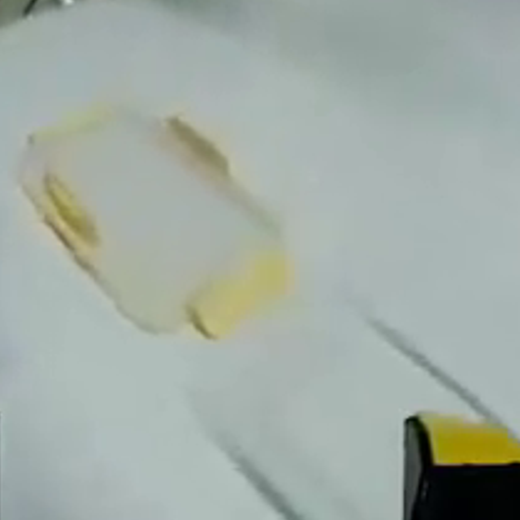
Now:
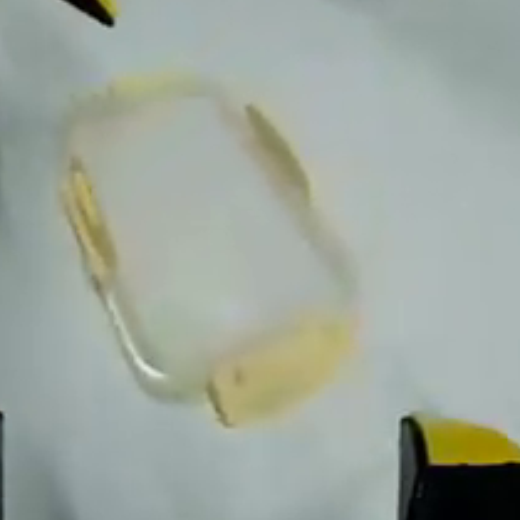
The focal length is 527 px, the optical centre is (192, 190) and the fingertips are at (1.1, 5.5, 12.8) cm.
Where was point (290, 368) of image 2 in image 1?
[247, 300]
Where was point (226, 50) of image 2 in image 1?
[140, 83]
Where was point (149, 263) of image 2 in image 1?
[119, 242]
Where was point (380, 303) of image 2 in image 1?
[305, 243]
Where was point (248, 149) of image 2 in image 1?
[179, 148]
